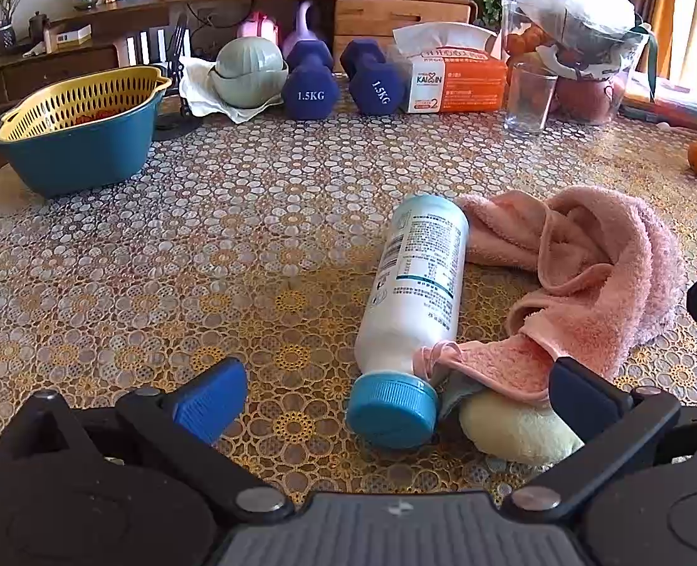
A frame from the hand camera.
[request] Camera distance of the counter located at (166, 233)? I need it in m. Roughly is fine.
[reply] 0.34
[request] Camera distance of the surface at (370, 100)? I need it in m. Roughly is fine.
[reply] 0.50
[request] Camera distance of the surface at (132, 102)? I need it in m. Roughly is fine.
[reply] 0.45
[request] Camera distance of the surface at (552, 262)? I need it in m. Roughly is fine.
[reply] 0.27
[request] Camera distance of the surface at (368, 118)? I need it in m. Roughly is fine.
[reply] 0.51
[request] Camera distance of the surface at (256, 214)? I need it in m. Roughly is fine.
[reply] 0.36
